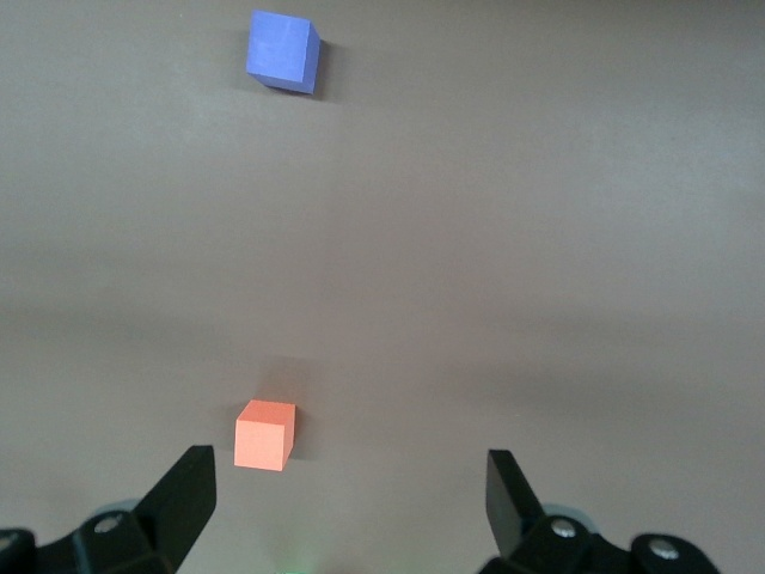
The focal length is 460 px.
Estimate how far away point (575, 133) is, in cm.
53.2
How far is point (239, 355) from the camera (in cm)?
60.3
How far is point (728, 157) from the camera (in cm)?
53.3
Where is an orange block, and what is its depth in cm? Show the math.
Location: (265, 437)
Opposite edges: (261, 469), (268, 400)
Size in pixels = √((268 − 261)² + (469 − 400)²) = 69 px
Real size ≈ 8.5 cm
Depth = focal length × real size / size in pixels = 460 × 8.5 / 69 = 56.7 cm
